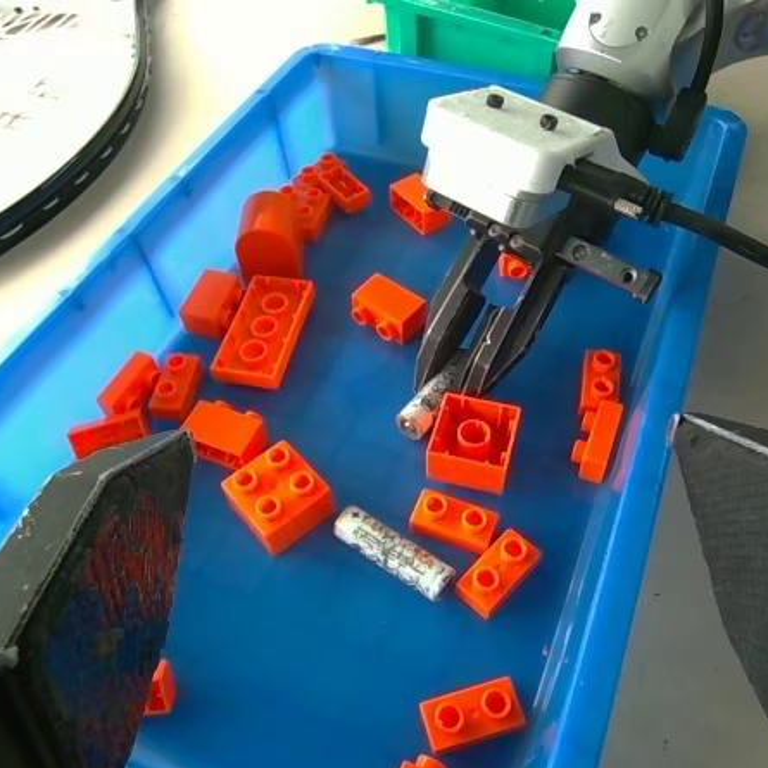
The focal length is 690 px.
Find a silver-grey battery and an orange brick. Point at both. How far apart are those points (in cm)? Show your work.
Silver-grey battery: pixel (378, 542), depth ≈ 23.9 cm
Orange brick: pixel (278, 496), depth ≈ 25.0 cm
Difference in the image plane ≈ 3.9 cm
Depth difference = 25.0 - 23.9 = 1.1 cm
Total distance = √(difference in the image plane² + depth difference²) = √(3.9² + 1.1²) = 4.1 cm
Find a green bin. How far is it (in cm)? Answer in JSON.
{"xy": [504, 35], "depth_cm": 34.3}
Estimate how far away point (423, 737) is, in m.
0.210
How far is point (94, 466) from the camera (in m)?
0.076
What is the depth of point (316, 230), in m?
0.346
